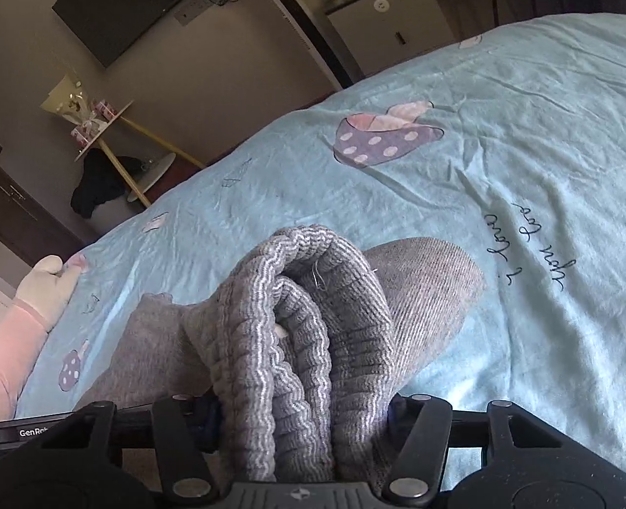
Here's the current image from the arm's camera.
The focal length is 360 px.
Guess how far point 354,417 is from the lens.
10.1 cm
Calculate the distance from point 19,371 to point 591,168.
102.3 cm
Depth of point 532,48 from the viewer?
34.2 cm
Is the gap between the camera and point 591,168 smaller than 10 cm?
no
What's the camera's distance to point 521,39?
36.5 cm
